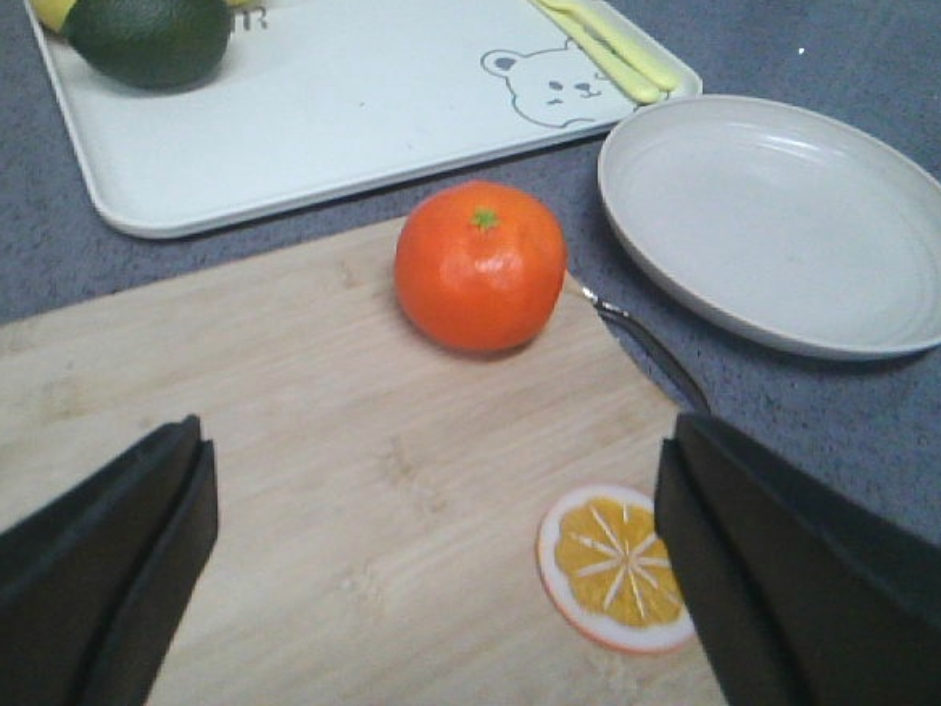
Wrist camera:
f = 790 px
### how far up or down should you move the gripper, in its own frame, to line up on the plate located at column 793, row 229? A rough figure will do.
The up/down move of the end effector in its own frame that lines it up with the plate located at column 793, row 229 is 2 in down.

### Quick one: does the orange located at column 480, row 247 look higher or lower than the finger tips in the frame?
In the frame, the orange located at column 480, row 247 appears higher than the finger tips.

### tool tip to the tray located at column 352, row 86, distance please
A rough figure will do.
It's 16 in.

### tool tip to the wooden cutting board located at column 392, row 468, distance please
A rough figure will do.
It's 7 in.

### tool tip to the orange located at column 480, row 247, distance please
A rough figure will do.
It's 8 in.

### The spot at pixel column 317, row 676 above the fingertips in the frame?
No.

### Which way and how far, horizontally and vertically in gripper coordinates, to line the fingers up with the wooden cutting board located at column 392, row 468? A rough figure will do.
The gripper should go 1 in to the left and 4 in down.

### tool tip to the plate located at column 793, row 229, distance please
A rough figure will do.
It's 15 in.

